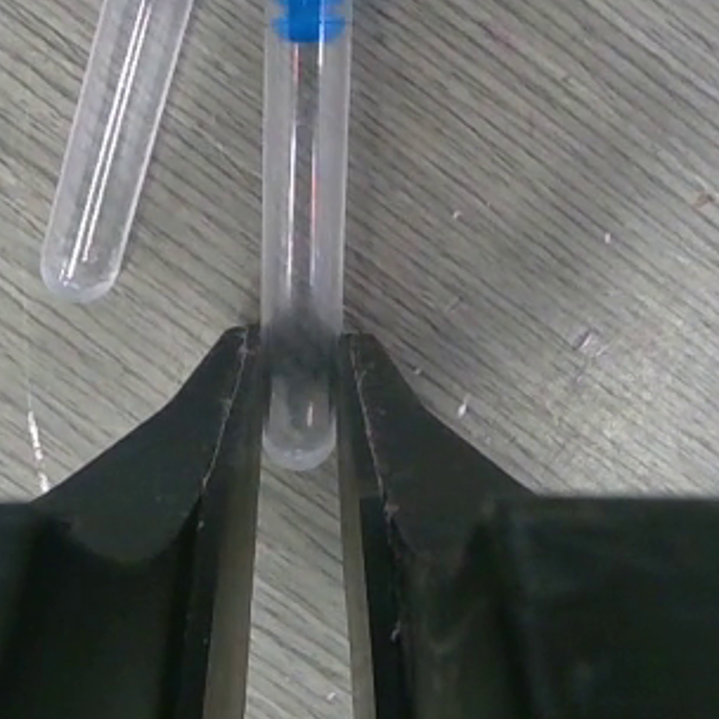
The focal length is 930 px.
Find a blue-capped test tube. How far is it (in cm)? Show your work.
Location: (308, 43)
Opposite edges: (263, 191), (344, 193)
Apparent span = sqrt((344 - 263)**2 + (193 - 191)**2) = 81 px
Actual span ~ 1.3 cm
Depth = focal length * actual span / apparent span = 930 * 1.3 / 81 = 14.9 cm
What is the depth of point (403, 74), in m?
0.14
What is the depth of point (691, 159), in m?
0.14
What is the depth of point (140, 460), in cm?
9.1
